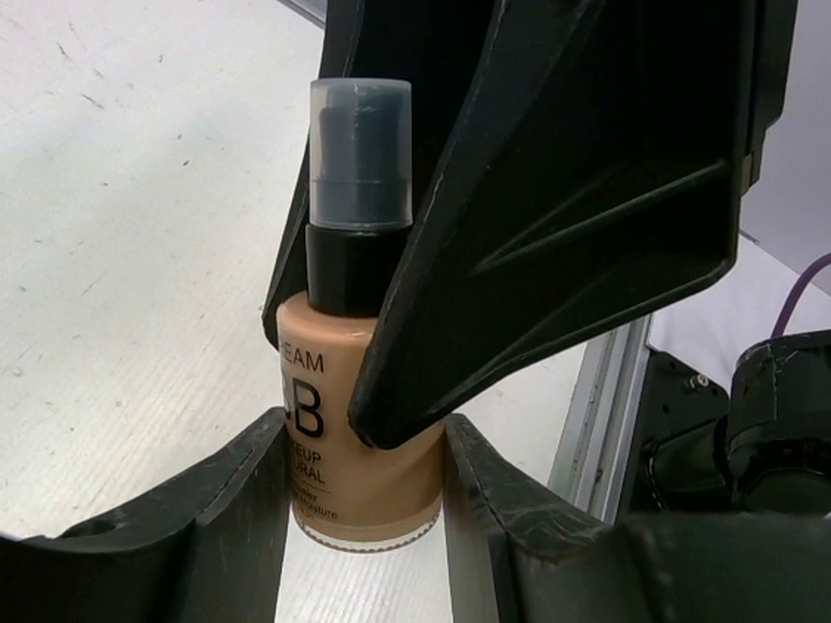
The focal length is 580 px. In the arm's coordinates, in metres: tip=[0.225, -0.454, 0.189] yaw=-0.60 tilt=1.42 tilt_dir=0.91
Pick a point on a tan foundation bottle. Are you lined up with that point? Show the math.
Tan foundation bottle: at (362, 498)
Spot straight below the gripper: (367, 425)
Gap right in the picture ≈ -0.006 m
Gap up in the picture ≈ -0.023 m
Picture right, in the arm's axes = (cos(yaw), sin(yaw)) = (cos(-0.60), sin(-0.60)) = (0.825, -0.565)
Picture up, in the arm's axes = (-sin(yaw), cos(yaw)) = (0.565, 0.825)
Move = gap right × picture right + gap up × picture up = -0.006 × (0.825, -0.565) + (-0.023) × (0.565, 0.825) = (-0.018, -0.016) m
Target = tip + move = (0.225, -0.454) + (-0.018, -0.016) = (0.207, -0.470) m
Length of the move = √((-0.018)² + (-0.016)²) = 0.024 m
Lined up (within 0.02 m)? 0.024 ≥ 0.02, so no
